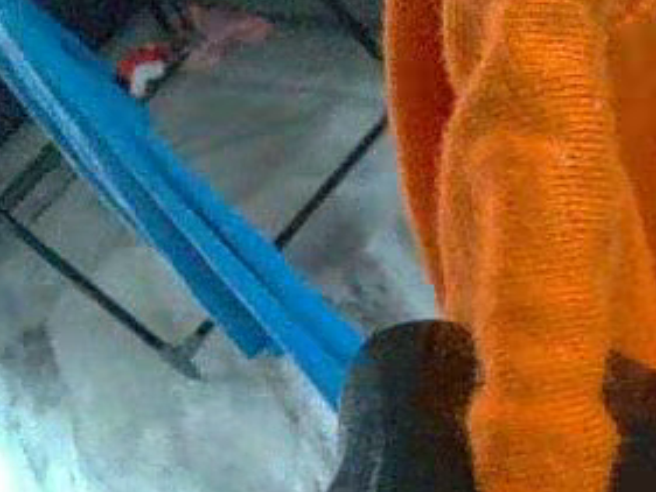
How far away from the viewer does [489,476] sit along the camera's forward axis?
0.201 ft

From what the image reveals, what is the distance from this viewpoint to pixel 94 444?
1.35 m

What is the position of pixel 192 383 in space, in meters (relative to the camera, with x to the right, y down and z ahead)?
(-0.187, 0.195, 1.327)

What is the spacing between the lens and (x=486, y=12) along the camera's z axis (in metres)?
0.08

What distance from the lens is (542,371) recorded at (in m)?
0.06

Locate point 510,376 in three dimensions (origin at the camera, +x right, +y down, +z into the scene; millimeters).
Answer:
(12, 9, 63)

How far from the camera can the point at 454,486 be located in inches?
2.41

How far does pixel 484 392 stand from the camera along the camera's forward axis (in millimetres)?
64

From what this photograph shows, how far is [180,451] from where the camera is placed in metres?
1.26

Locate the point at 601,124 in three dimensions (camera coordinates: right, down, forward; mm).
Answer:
(21, -9, 70)

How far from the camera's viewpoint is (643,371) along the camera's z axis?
73 millimetres

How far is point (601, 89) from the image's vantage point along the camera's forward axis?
0.07 meters
